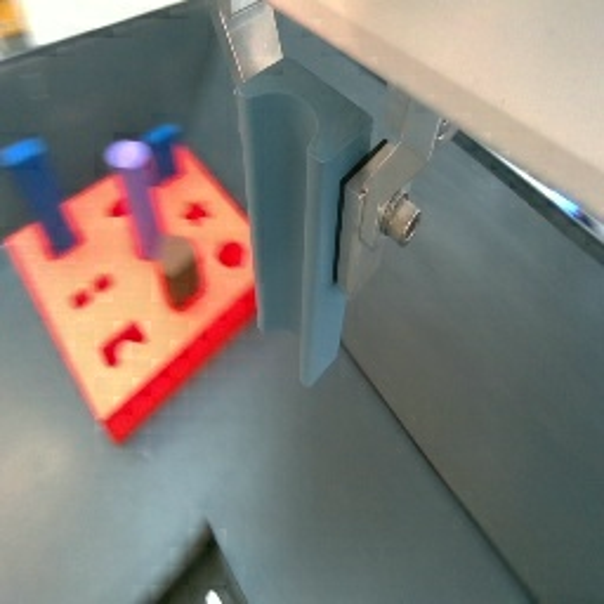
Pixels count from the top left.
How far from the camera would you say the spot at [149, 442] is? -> roughly 384 mm
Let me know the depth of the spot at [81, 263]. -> roughly 420 mm
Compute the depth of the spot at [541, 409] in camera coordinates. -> roughly 335 mm
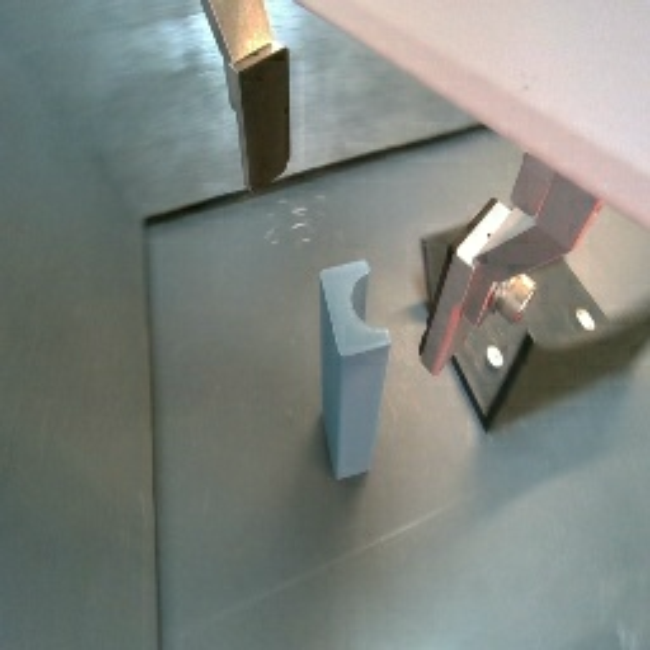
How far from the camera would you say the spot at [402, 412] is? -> roughly 265 mm
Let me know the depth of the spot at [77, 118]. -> roughly 329 mm
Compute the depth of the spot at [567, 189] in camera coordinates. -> roughly 81 mm
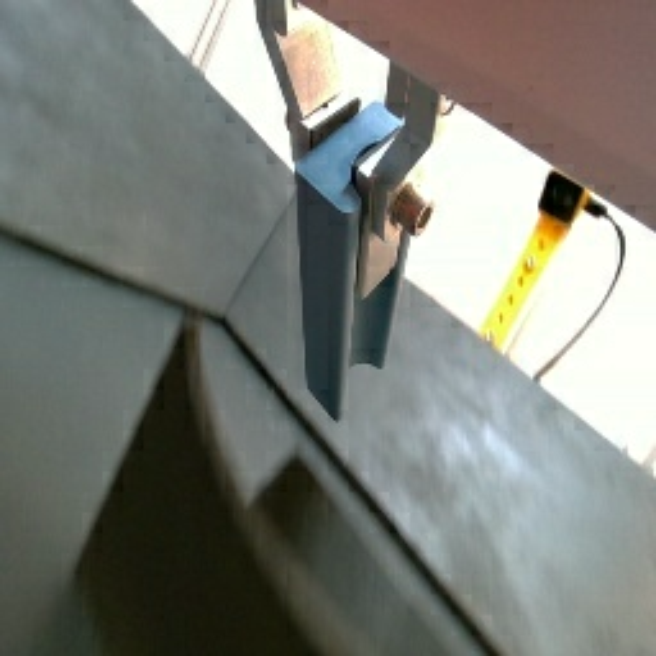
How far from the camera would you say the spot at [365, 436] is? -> roughly 349 mm
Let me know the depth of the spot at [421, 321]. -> roughly 437 mm
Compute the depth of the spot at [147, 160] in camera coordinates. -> roughly 364 mm
